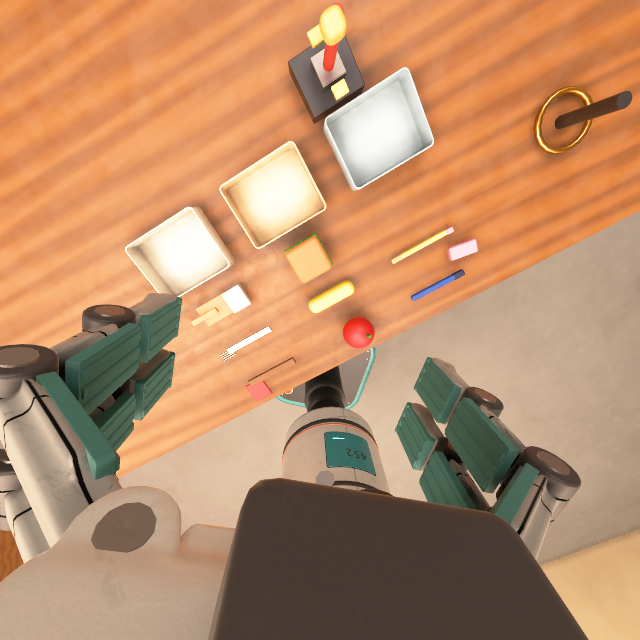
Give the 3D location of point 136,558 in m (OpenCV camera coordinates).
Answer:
(-0.024, 0.032, 0.039)

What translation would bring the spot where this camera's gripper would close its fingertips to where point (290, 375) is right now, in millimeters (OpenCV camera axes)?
(-64, 114, 584)

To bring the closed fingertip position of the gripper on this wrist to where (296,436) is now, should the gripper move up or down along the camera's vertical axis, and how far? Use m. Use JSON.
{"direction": "down", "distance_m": 0.306}

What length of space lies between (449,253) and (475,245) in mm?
55

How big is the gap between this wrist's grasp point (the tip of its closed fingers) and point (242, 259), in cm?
52.7

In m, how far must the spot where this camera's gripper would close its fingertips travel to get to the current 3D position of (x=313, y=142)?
0.547

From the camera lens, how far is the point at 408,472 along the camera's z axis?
191.8cm

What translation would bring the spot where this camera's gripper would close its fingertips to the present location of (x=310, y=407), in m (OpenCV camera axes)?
(-0.025, 0.299, 0.935)

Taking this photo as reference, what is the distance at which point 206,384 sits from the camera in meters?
0.729

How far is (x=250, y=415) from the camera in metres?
1.704

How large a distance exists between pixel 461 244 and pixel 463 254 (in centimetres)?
2.2

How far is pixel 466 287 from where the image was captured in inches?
26.41

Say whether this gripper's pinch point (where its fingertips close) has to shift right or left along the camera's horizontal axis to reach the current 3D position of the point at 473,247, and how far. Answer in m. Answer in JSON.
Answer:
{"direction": "right", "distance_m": 0.337}

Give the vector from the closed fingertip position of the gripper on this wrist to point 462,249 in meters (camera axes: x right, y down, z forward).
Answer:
(0.314, -0.176, 0.475)

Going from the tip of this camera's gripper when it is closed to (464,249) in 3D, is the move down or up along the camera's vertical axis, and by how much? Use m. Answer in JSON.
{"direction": "up", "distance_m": 0.176}

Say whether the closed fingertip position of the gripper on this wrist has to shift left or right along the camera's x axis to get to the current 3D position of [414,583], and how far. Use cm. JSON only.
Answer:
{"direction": "right", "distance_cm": 1.8}

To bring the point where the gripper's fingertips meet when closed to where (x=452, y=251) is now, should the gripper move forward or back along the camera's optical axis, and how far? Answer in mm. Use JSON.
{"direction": "forward", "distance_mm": 475}

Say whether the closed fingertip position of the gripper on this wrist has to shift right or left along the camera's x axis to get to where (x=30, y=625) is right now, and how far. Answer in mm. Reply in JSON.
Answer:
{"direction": "left", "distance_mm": 20}

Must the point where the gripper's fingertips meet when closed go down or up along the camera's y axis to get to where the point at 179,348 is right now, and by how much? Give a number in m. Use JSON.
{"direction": "down", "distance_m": 0.042}

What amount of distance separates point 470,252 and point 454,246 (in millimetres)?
38
